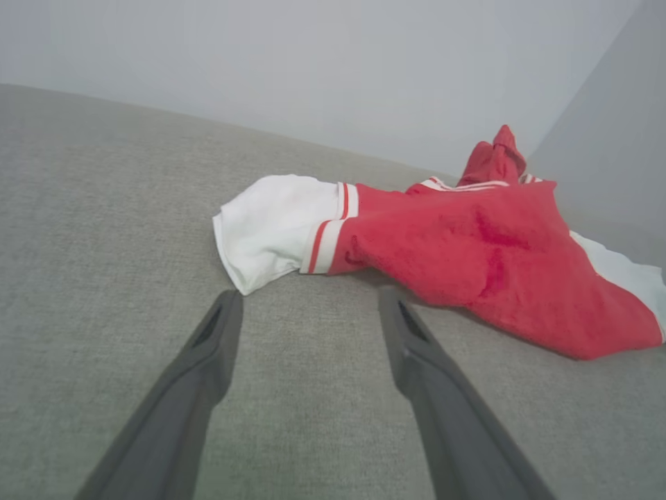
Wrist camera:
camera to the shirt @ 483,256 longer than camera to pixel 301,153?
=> no
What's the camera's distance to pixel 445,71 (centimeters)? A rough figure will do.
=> 55cm
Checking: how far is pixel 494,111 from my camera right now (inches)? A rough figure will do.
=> 24in
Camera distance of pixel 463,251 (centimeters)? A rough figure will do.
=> 24cm
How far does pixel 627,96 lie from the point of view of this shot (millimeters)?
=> 616mm
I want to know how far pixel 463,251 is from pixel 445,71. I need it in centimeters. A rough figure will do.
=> 44cm
